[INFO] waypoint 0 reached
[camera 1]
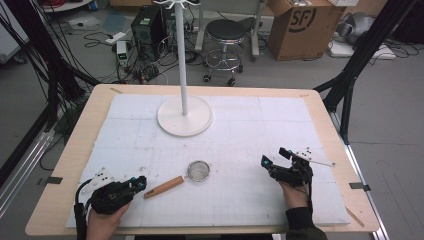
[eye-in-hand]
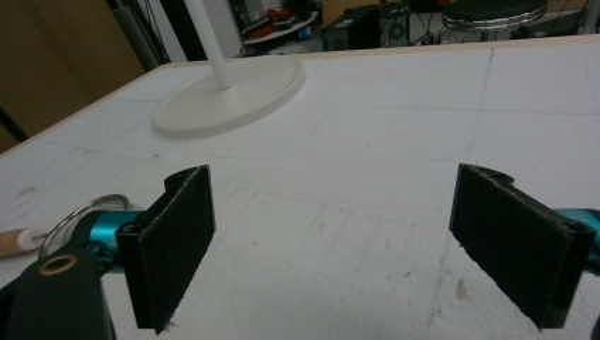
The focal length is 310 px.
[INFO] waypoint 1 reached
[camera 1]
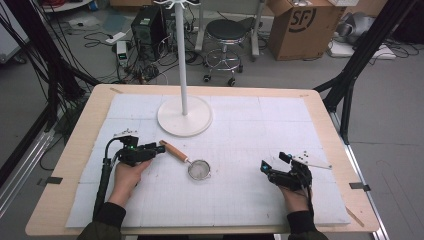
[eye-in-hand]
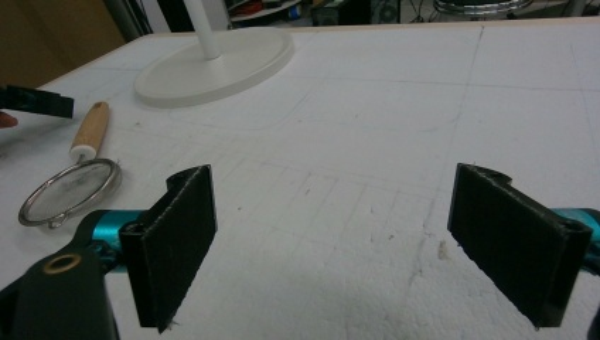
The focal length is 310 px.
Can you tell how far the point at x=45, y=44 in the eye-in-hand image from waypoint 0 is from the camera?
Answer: 61.2 in
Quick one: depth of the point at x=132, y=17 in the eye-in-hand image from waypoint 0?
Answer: 73.2 in
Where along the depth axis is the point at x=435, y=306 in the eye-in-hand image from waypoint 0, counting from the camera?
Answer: 5.5 in
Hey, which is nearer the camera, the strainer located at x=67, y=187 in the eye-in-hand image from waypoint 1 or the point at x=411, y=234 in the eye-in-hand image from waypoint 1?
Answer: the point at x=411, y=234 in the eye-in-hand image from waypoint 1
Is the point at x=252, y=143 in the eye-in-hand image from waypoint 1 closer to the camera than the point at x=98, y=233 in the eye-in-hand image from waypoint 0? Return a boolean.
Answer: false
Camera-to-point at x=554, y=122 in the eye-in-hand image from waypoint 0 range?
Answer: 8.5 in
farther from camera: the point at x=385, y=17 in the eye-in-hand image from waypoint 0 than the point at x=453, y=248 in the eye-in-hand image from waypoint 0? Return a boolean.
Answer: true
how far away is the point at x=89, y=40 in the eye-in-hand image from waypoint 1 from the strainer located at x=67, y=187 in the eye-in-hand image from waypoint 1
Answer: 75.9 in
